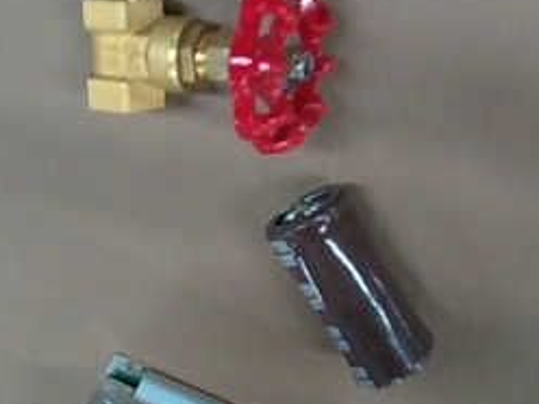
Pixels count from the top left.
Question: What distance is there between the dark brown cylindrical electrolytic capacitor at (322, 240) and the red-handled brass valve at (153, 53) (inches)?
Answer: 2.9

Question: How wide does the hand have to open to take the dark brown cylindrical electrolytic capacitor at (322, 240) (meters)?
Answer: 0.026

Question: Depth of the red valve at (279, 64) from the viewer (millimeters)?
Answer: 226

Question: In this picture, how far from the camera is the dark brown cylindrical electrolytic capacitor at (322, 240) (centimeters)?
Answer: 25.5

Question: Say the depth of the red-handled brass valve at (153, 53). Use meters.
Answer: 0.246

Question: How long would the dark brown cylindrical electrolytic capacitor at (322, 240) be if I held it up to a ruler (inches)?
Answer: 2.5

